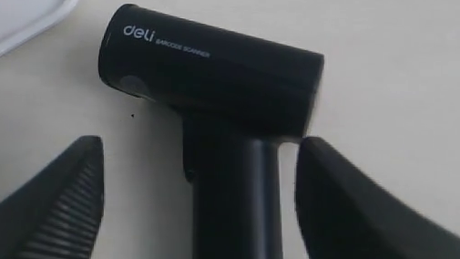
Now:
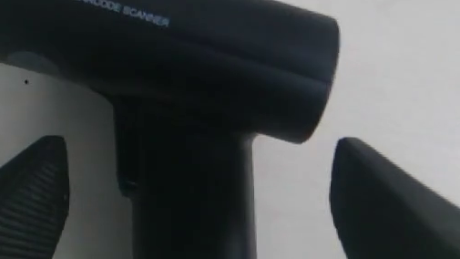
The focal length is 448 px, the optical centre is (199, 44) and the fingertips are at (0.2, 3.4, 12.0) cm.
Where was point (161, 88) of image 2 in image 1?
[206, 98]
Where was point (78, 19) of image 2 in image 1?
[158, 55]
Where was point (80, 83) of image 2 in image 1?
[159, 98]
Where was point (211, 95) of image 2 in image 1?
[236, 102]
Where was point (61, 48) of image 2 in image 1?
[148, 73]
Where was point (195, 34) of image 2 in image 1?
[224, 62]
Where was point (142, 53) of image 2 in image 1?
[193, 74]
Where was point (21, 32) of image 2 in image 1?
[127, 63]
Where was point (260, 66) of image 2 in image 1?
[266, 81]
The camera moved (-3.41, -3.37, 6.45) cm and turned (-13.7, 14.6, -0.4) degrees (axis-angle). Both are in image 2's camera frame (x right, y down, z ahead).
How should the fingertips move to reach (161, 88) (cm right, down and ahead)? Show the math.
Match in image 1: (206, 98)
Lens distortion: small
Corrected for the turn = (206, 98) rotated by (13.7, -14.6, 0.4) degrees = (89, -11)
Shift in y = -11 - 88 = -99 px
Pixels from centre = -11 - 44 = -55 px
Depth = (focal length · move down - pixels from centre · move ahead) / shift = (448 · (-3.37) - (-55) · 6.45) / (-99) = (-1509.76 - (-354.75)) / (-99) = -1155.01 / (-99) = 11.7 cm
Right of the camera = (x - centre x) · depth / focal length = (161 - 199) · 11.7 / 448 = -1.0 cm
Down from the camera = (y - centre y) · depth / focal length = (88 - 44) · 11.7 / 448 = 1.1 cm
From the fingertips = (right, down, depth) - fingertips = (-1.0, 1.1, 11.7) - (0.2, 3.4, 12.0) = (-1.2, -2.3, -0.3) cm
If I closed now, would that point be between the fingertips? no
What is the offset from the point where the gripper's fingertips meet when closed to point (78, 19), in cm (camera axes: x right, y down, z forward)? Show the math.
Match in image 1: (158, 55)
Lens distortion: small
Corrected for the turn = (158, 55) rotated by (13.7, -14.6, 0.4) degrees = (35, -58)
Shift in y = -58 - 19 = -77 px
Pixels from centre = -58 - 44 = -102 px
Depth = (focal length · move down - pixels from centre · move ahead) / shift = (448 · (-3.37) - (-102) · 6.45) / (-77) = (-1509.76 - (-657.9)) / (-77) = -851.86 / (-77) = 11.1 cm
Right of the camera = (x - centre x) · depth / focal length = (78 - 199) · 11.1 / 448 = -3.0 cm
Down from the camera = (y - centre y) · depth / focal length = (19 - 44) · 11.1 / 448 = -0.6 cm
From the fingertips = (right, down, depth) - fingertips = (-3.0, -0.6, 11.1) - (0.2, 3.4, 12.0) = (-3.2, -4.0, -0.9) cm
If I closed now, would that point be between the fingertips? no
